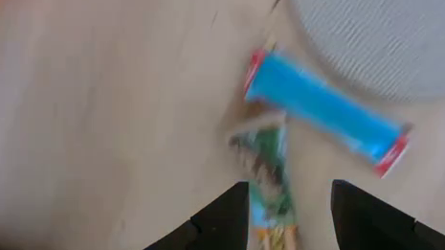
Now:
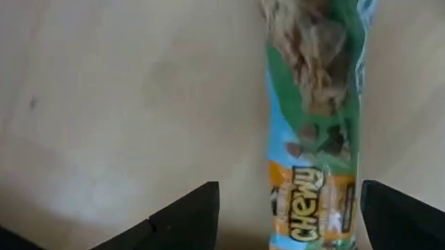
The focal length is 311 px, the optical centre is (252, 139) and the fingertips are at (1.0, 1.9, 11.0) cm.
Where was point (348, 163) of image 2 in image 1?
[292, 219]
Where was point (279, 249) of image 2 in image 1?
out of view
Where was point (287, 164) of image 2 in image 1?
[261, 228]
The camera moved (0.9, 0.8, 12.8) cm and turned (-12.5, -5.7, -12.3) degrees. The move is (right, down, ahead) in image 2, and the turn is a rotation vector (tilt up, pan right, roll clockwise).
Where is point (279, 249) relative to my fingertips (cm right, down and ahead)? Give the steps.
In image 1: out of view, so can't triangulate
Depth: about 13.2 cm
Right of the camera = (x - centre x) * depth / focal length = (279 - 252) * 13.2 / 311 = 1.1 cm
Down from the camera = (y - centre y) * depth / focal length = (249 - 139) * 13.2 / 311 = 4.7 cm
From the fingertips = (right, down, depth) - fingertips = (1.1, 4.7, 13.2) - (1.0, 1.9, 11.0) = (0.1, 2.8, 2.2) cm
Is that point where the fingertips would close? no
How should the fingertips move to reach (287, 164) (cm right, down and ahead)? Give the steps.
In image 1: (261, 228)
Lens distortion: small
Without the rotation = (261, 228) rotated by (12.5, 5.7, 12.3) degrees = (280, 162)
Disparity in x = 280 - 287 = -7 px, too small to triangulate
Depth: about 11.9 cm
Right of the camera = (x - centre x) * depth / focal length = (287 - 252) * 11.9 / 311 = 1.3 cm
Down from the camera = (y - centre y) * depth / focal length = (164 - 139) * 11.9 / 311 = 1.0 cm
From the fingertips = (right, down, depth) - fingertips = (1.3, 1.0, 11.9) - (1.0, 1.9, 11.0) = (0.3, -0.9, 0.9) cm
Is that point where the fingertips would close? maybe
